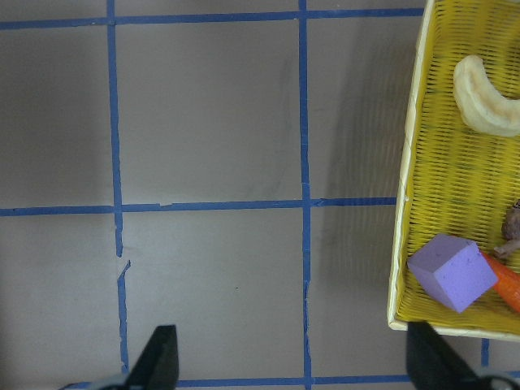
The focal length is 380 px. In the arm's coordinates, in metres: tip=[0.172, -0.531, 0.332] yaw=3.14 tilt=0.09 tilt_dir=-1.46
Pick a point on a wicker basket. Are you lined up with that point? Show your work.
Wicker basket: at (459, 184)
Going straight down, the gripper lands at: (275, 239)
Error right in the picture ~ 0.237 m
Error up in the picture ~ 0.065 m
Picture right, in the arm's axes = (cos(yaw), sin(yaw)) = (cos(3.14), sin(3.14)) = (-1.000, 0.002)
Picture up, in the arm's axes = (-sin(yaw), cos(yaw)) = (-0.002, -1.000)
Move = error right * picture right + error up * picture up = 0.237 * (-1.000, 0.002) + 0.065 * (-0.002, -1.000) = (-0.237, -0.065) m
Target = tip + move = (0.172, -0.531) + (-0.237, -0.065) = (-0.065, -0.596) m
Length of the move = sqrt((-0.237)**2 + (-0.065)**2) = 0.246 m
Lined up (within 0.02 m)? 0.246 >= 0.02, so no
